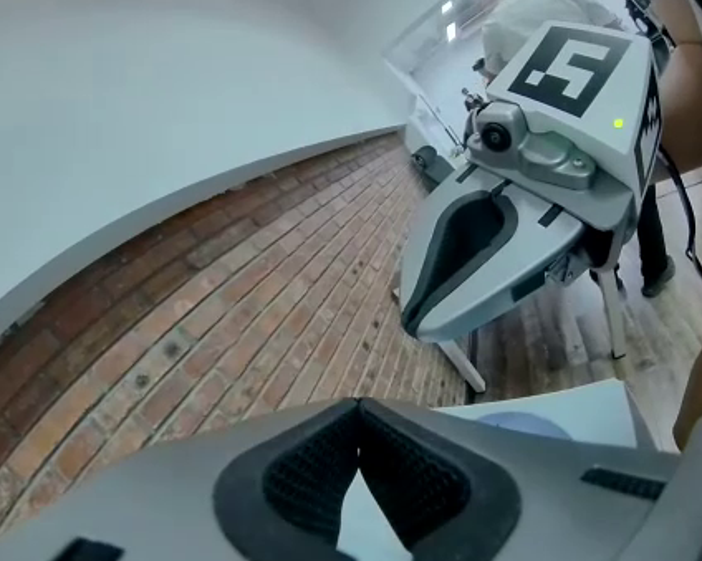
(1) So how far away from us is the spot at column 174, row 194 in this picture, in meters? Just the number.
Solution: 0.441
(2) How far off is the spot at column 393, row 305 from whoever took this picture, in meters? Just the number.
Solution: 1.030
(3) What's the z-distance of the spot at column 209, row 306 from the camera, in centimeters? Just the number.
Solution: 53.4
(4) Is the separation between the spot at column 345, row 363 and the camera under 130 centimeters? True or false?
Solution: True.
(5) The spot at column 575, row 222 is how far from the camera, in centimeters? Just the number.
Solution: 9.0
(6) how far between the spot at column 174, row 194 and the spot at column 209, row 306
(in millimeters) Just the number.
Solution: 257
